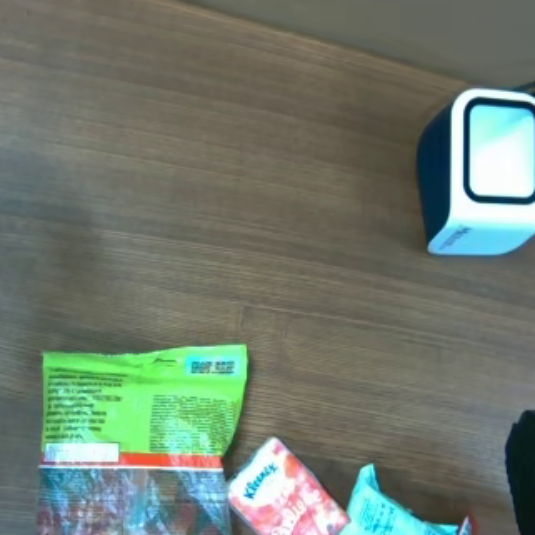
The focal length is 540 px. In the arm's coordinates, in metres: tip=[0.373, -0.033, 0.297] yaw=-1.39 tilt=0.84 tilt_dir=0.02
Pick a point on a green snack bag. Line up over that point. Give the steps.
Green snack bag: at (142, 409)
Going straight down, the gripper lands at: (158, 455)
Error right in the picture ≈ -0.012 m
Error up in the picture ≈ 0.029 m
Picture right, in the arm's axes = (cos(yaw), sin(yaw)) = (cos(-1.39), sin(-1.39)) = (0.180, -0.984)
Picture up, in the arm's axes = (-sin(yaw), cos(yaw)) = (0.984, 0.180)
Move = error right × picture right + error up × picture up = -0.012 × (0.180, -0.984) + 0.029 × (0.984, 0.180) = (0.026, 0.017) m
Target = tip + move = (0.373, -0.033) + (0.026, 0.017) = (0.399, -0.016) m
Length of the move = √(0.026² + 0.017²) = 0.031 m
Lined up before the move (within 0.02 m)? 0.031 ≥ 0.02, so no
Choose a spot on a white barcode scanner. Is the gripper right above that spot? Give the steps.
White barcode scanner: at (482, 147)
Going straight down, the gripper lands at: (158, 455)
Error right in the picture ≈ 0.238 m
Error up in the picture ≈ 0.231 m
Picture right, in the arm's axes = (cos(yaw), sin(yaw)) = (cos(-1.39), sin(-1.39)) = (0.180, -0.984)
Picture up, in the arm's axes = (-sin(yaw), cos(yaw)) = (0.984, 0.180)
Move = error right × picture right + error up × picture up = 0.238 × (0.180, -0.984) + 0.231 × (0.984, 0.180) = (0.270, -0.193) m
Target = tip + move = (0.373, -0.033) + (0.270, -0.193) = (0.643, -0.226) m
Length of the move = √(0.270² + (-0.193)²) = 0.332 m
Lined up (within 0.02 m)? 0.332 ≥ 0.02, so no
